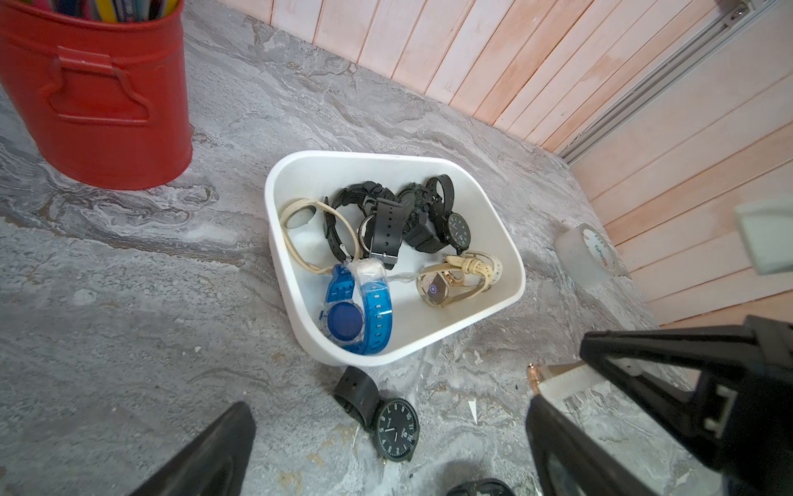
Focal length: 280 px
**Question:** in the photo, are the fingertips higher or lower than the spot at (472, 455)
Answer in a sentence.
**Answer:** The fingertips are higher in the photo.

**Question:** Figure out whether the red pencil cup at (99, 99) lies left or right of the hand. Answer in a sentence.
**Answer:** I'd say left.

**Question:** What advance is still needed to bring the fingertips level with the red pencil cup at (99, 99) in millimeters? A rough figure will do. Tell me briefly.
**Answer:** 108 mm ahead.

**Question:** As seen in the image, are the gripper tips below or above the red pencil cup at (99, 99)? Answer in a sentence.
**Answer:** In the image, the gripper tips are below the red pencil cup at (99, 99).

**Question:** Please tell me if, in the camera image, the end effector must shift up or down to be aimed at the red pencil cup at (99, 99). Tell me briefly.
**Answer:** Up, as the camera sees it.

